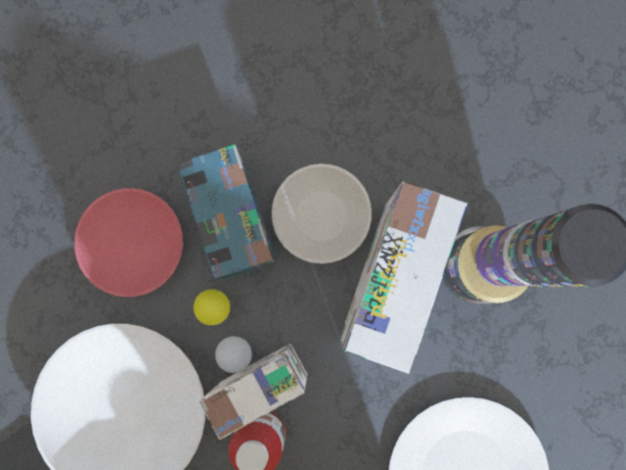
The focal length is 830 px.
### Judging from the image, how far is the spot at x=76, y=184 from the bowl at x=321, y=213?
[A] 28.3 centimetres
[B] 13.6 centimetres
[A]

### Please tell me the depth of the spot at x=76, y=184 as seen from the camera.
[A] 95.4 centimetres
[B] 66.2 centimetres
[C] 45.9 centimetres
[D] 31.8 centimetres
[A]

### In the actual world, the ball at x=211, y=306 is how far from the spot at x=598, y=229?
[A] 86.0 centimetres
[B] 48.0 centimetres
[B]

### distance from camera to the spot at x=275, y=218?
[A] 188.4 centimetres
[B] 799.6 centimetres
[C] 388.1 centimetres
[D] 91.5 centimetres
[D]

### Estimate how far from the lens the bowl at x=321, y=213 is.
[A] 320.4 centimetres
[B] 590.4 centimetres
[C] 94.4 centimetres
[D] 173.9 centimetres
[C]

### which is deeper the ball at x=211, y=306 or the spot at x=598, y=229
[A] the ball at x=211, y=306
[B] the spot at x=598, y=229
[A]

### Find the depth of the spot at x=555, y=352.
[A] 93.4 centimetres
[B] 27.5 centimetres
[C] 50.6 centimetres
[A]

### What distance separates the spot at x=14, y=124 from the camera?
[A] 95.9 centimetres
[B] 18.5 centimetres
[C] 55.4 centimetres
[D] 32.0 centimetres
[A]

